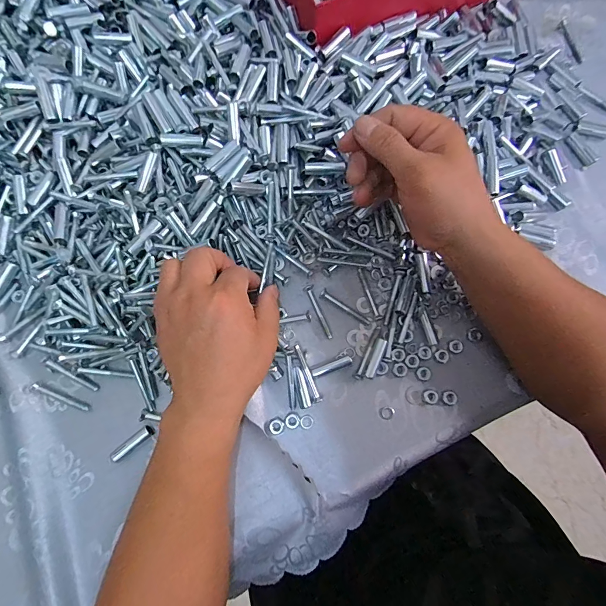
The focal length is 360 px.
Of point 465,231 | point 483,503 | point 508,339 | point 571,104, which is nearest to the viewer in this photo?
point 465,231

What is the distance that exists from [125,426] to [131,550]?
0.109 m

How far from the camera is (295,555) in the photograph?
0.330 metres

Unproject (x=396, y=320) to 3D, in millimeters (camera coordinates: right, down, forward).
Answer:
(90, 17, 347)

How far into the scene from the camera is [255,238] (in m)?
0.354

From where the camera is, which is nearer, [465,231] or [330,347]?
[465,231]

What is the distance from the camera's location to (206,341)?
0.847 feet

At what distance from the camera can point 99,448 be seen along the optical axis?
33.1 cm

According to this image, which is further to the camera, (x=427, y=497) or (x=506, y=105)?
(x=427, y=497)

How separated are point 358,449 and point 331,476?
34mm

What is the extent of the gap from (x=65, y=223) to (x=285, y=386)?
0.869 feet

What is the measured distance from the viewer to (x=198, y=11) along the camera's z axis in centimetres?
40.9

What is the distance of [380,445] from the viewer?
334 mm

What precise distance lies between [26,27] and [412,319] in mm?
517

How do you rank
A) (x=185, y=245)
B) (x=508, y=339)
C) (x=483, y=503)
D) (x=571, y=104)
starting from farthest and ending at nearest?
(x=483, y=503)
(x=571, y=104)
(x=185, y=245)
(x=508, y=339)

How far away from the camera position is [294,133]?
1.174 feet

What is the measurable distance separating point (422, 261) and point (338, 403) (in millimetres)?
159

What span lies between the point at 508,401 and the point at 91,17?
58.6 centimetres

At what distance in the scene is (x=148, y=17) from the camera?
1.323 ft

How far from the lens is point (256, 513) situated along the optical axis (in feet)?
1.055

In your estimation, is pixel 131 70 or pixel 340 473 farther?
pixel 131 70

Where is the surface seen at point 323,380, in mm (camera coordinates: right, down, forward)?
(20, 73, 341)

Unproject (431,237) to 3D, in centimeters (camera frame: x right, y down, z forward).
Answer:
(10.1, -5.2, 28.4)
